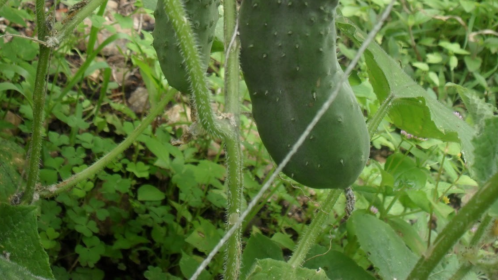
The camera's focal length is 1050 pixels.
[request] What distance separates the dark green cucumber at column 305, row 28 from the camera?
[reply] 515mm, roughly.
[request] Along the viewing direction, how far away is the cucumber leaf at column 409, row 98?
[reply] Its depth is about 634mm.
